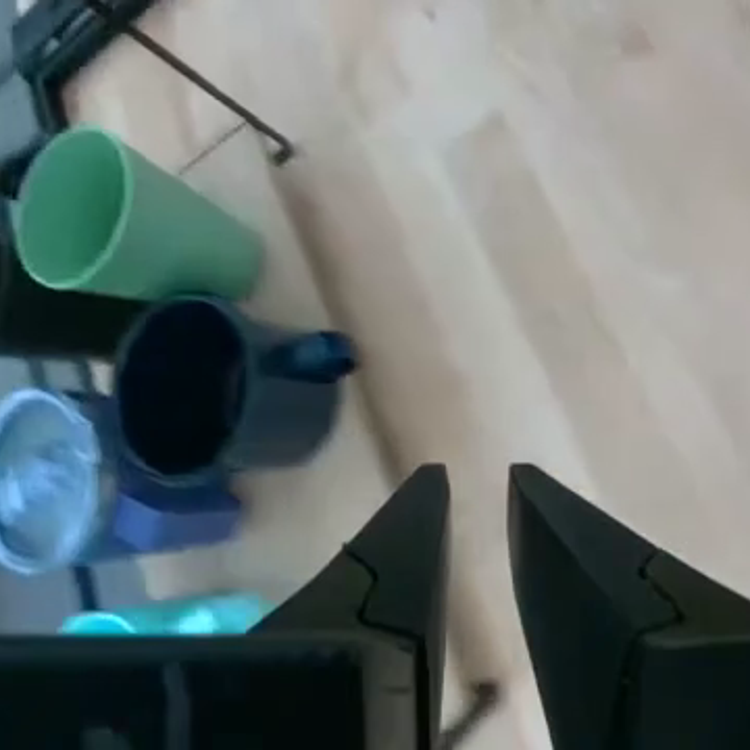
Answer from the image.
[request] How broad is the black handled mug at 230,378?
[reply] The estimated width of the black handled mug at 230,378 is 8.1 cm.
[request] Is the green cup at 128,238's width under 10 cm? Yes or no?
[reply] yes
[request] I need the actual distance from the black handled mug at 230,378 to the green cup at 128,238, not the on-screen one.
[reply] The vector from the black handled mug at 230,378 to the green cup at 128,238 has a length of 9.3 cm.
